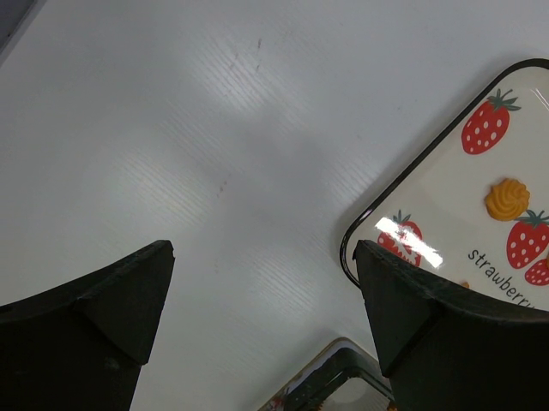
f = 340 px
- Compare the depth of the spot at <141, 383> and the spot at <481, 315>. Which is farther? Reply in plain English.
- The spot at <141, 383>, by depth.
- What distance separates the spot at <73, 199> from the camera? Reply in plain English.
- It's 12.4 inches away.
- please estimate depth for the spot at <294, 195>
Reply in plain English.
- 12.7 inches.
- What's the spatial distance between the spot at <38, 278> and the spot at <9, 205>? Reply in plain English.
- approx 3.0 inches
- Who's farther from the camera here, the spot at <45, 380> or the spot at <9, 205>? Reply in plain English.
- The spot at <9, 205>, it's more distant.
